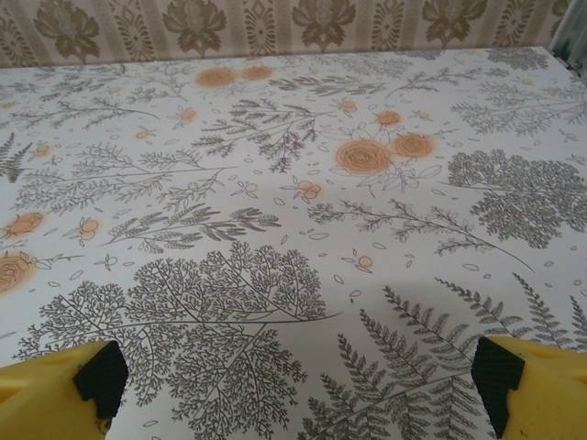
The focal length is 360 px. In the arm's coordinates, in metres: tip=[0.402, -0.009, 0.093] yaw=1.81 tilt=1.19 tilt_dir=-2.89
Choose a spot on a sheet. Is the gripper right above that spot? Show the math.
Sheet: pixel (296, 236)
Going straight down, the gripper lands at: (307, 429)
Error right in the image: about -0.003 m
Error up in the image: about 0.105 m
Image right, in the arm's axes = (cos(yaw), sin(yaw)) = (cos(1.81), sin(1.81)) = (-0.237, 0.972)
Image up, in the arm's axes = (-sin(yaw), cos(yaw)) = (-0.972, -0.237)
Move = error right * image right + error up * image up = -0.003 * (-0.237, 0.972) + 0.105 * (-0.972, -0.237) = (-0.101, -0.028) m
Target = tip + move = (0.402, -0.009) + (-0.101, -0.028) = (0.301, -0.037) m
Length of the move = sqrt((-0.101)^2 + (-0.028)^2) = 0.105 m
Lined up (within 0.02 m)? 0.105 >= 0.02, so no
